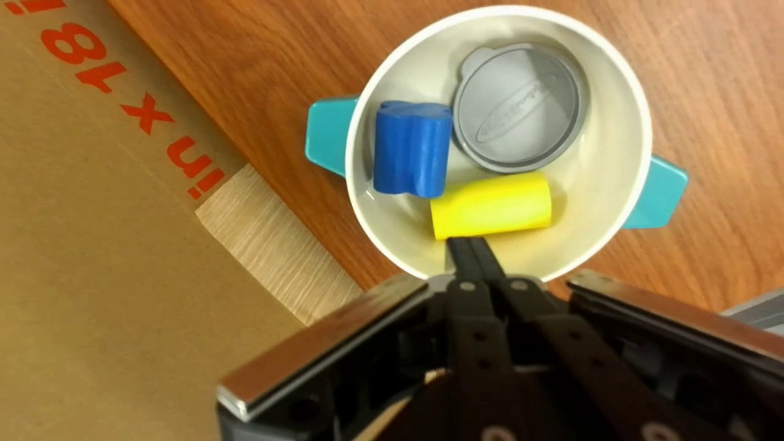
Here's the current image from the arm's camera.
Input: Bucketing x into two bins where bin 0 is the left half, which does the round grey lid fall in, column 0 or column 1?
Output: Column 1
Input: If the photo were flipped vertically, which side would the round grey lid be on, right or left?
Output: Right
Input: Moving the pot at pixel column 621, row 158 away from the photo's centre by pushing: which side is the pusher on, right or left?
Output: Left
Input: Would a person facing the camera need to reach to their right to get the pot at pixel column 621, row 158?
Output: No
